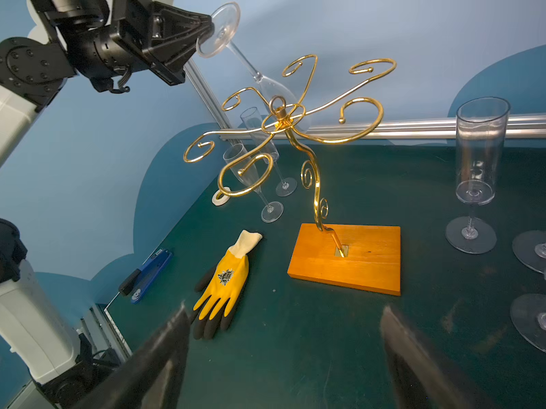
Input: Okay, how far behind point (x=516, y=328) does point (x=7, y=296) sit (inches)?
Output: About 2.3in
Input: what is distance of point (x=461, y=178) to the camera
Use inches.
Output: About 12.5in
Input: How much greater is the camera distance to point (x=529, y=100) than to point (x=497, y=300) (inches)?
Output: About 2.8in
